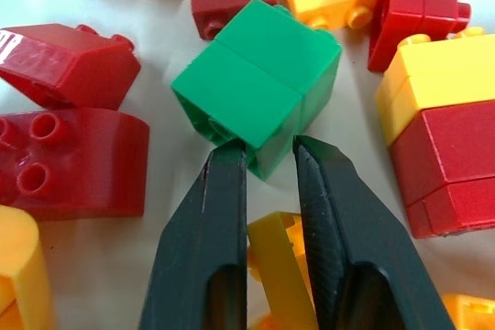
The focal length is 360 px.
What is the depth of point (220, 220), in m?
0.065
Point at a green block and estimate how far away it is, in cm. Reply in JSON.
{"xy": [256, 87], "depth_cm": 9.9}
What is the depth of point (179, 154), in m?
0.124
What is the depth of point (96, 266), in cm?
10.9
